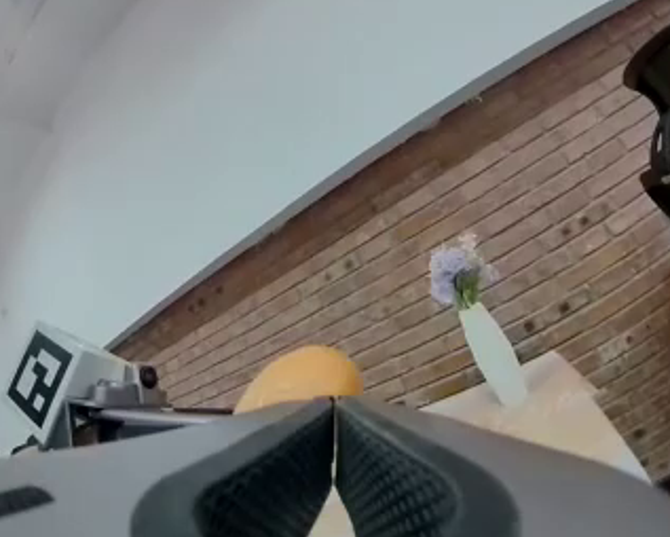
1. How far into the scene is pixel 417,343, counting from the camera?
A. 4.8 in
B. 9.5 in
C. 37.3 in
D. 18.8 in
C.
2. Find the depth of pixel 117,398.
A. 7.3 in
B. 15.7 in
A.
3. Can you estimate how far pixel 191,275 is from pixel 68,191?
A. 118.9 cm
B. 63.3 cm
A.
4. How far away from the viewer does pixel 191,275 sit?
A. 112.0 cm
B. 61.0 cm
A.
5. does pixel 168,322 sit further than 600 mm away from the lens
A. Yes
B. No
A.
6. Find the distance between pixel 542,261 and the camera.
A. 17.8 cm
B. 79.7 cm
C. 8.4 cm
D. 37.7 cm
B.
